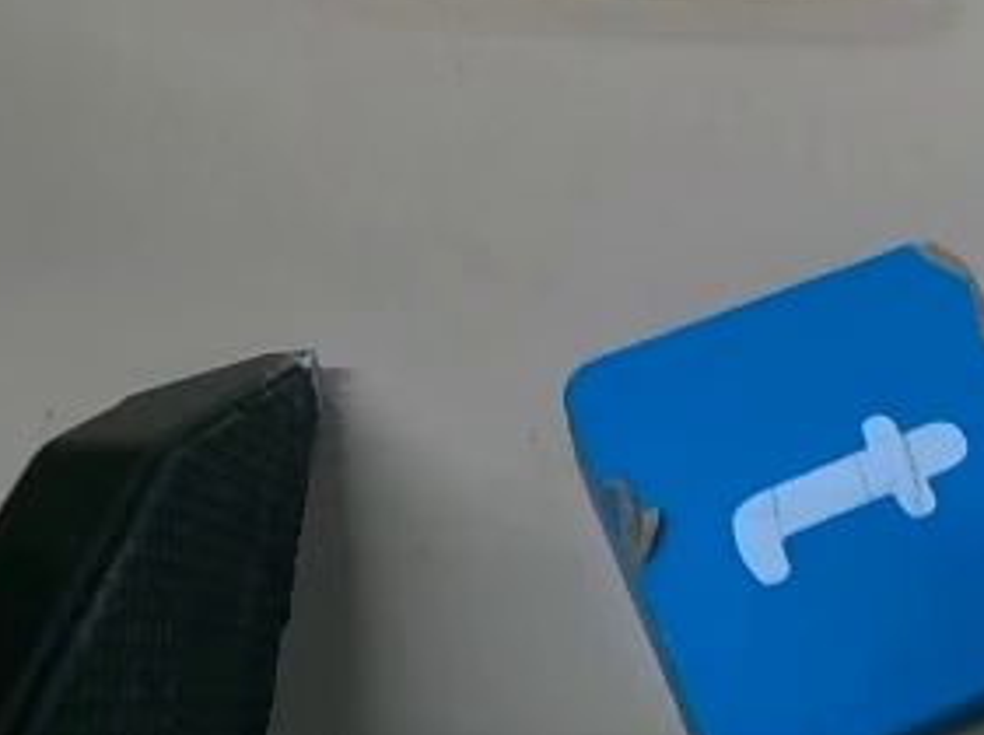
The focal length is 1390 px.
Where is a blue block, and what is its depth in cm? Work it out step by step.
Position in the image: (870, 544)
Edges: (758, 301), (954, 724)
Span in pixels = √((954 - 758)² + (724 - 301)²) = 466 px
True span ≈ 3.2 cm
Distance from the camera = focal length · true span / span in pixels = 1390 · 3.2 / 466 = 9.5 cm
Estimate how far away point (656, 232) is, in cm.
10.7
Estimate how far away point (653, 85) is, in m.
0.11
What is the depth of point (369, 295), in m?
0.10
